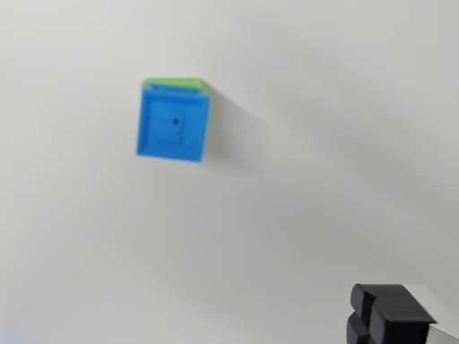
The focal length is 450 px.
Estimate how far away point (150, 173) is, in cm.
47.8
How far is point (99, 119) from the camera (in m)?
0.463
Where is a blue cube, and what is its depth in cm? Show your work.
Pixel: (173, 110)
Edge pixels: (140, 118), (206, 125)
Size in pixels = sqrt((206 - 140)^2 + (125 - 118)^2) = 66 px
True size ≈ 5.3 cm
Distance = focal length * true size / size in pixels = 450 * 5.3 / 66 = 36.1 cm
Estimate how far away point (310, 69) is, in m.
0.452
